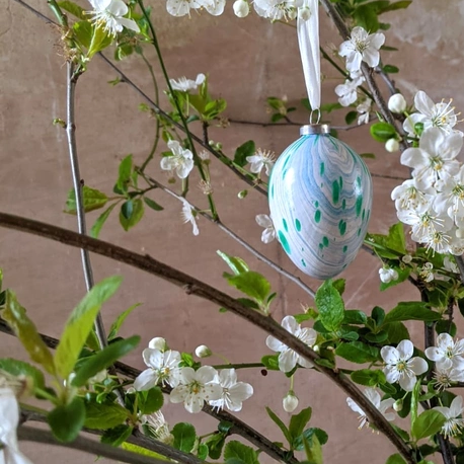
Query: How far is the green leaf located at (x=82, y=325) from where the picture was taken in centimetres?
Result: 32.7
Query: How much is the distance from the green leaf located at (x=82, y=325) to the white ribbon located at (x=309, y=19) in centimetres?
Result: 21.1
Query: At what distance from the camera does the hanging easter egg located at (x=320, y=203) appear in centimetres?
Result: 46.6
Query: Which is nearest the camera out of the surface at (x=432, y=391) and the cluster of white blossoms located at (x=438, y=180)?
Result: cluster of white blossoms located at (x=438, y=180)
